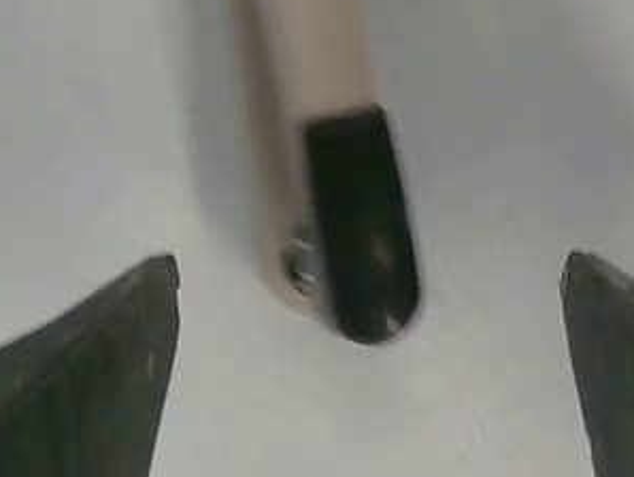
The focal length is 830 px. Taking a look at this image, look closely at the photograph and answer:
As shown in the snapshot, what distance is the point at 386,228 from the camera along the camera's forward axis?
8.89 inches

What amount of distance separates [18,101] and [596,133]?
200 mm

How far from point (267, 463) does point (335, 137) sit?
13.3cm

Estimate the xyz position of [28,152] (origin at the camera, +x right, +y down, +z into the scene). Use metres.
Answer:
(-0.085, -0.026, 0.251)

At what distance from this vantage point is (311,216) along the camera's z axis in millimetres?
231

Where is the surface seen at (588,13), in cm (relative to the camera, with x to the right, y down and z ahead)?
(9.8, -8.1, 28.9)

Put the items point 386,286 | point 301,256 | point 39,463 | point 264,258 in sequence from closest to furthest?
1. point 39,463
2. point 386,286
3. point 301,256
4. point 264,258

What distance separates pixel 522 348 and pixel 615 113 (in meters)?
0.095

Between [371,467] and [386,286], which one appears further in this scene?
[371,467]

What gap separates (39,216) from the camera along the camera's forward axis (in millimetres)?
257

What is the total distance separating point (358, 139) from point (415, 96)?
67mm

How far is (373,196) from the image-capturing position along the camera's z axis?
8.79 inches

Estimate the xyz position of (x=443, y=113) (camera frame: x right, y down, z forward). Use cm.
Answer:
(4.4, -4.3, 28.3)

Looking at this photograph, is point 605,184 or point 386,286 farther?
point 605,184

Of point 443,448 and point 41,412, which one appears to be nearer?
point 41,412

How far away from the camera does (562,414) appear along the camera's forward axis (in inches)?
13.06

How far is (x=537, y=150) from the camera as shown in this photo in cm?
29.7

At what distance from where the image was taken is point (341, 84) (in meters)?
0.221

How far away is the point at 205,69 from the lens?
0.258 metres

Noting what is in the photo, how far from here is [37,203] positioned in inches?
10.06

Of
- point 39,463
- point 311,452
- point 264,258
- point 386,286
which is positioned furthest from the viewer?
point 311,452

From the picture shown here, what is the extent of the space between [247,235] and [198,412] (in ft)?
0.203

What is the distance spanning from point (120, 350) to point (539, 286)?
232mm
